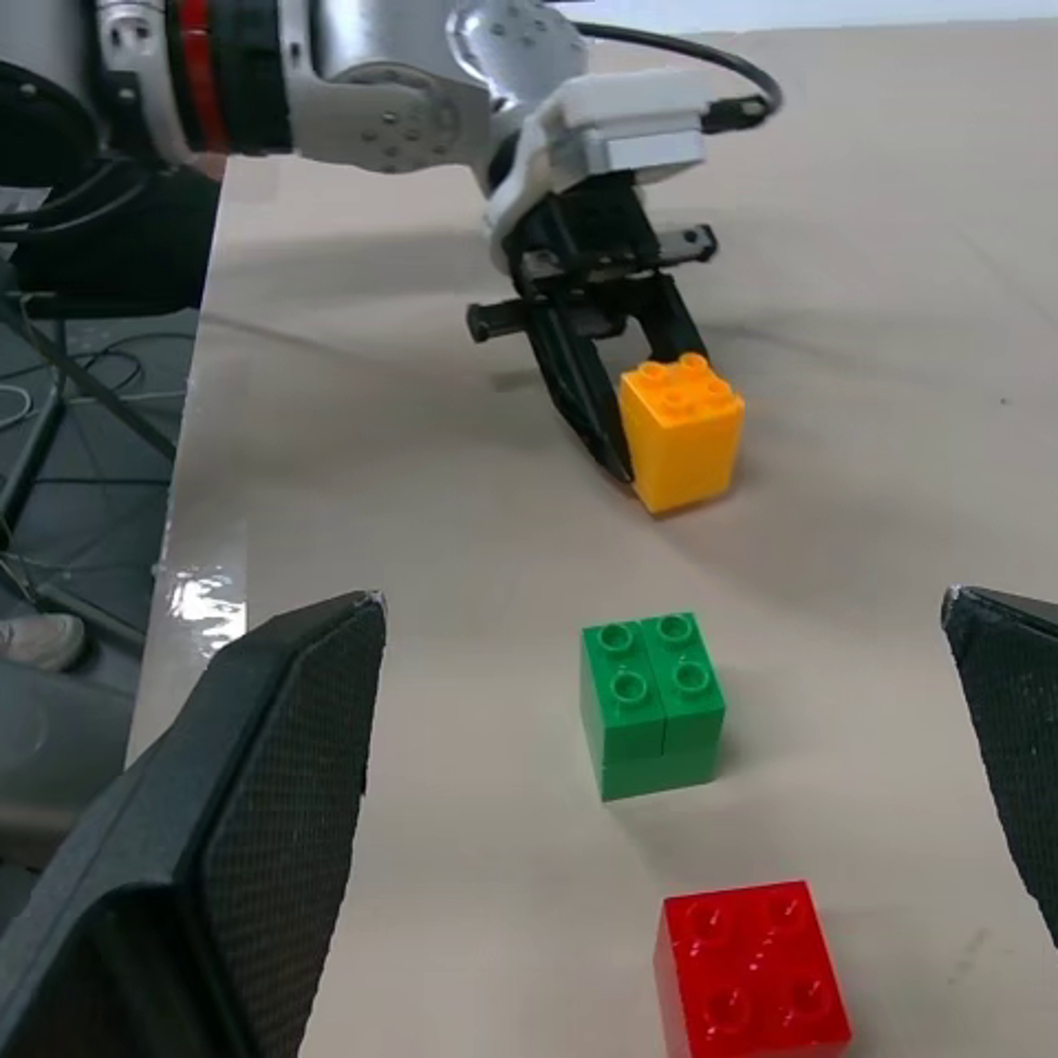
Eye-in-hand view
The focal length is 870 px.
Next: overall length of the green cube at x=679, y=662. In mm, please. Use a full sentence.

A ruler laid along the green cube at x=679, y=662 would read about 29 millimetres.

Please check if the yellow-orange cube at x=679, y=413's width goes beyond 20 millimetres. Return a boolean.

true

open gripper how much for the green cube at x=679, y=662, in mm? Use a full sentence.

The span of the green cube at x=679, y=662 from edge to edge is 12 millimetres.

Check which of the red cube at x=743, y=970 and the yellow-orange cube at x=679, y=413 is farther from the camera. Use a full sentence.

Of the red cube at x=743, y=970 and the yellow-orange cube at x=679, y=413, the more distant from the viewpoint is the yellow-orange cube.

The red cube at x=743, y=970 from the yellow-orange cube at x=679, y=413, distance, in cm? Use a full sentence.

The yellow-orange cube at x=679, y=413 lies at a distance from the red cube at x=743, y=970 of about 14.5 centimetres.

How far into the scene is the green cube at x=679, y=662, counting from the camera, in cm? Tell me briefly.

The depth of the green cube at x=679, y=662 is 18.8 centimetres.

